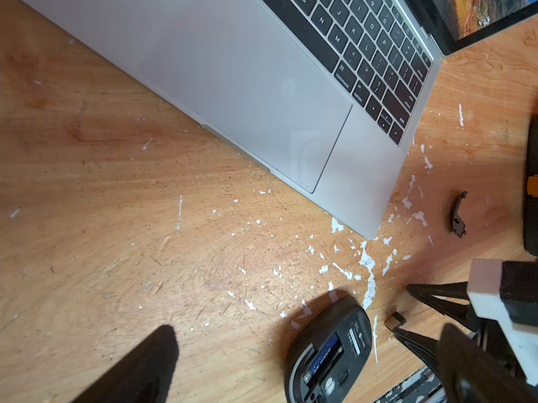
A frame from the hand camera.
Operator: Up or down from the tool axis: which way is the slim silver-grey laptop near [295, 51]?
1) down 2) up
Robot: 2
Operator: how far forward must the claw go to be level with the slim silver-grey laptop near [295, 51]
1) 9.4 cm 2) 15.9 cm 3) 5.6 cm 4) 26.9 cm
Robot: 2
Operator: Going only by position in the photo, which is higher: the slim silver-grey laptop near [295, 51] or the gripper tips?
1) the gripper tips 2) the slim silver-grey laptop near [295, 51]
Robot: 2
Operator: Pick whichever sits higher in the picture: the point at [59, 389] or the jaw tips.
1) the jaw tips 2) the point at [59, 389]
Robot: 1
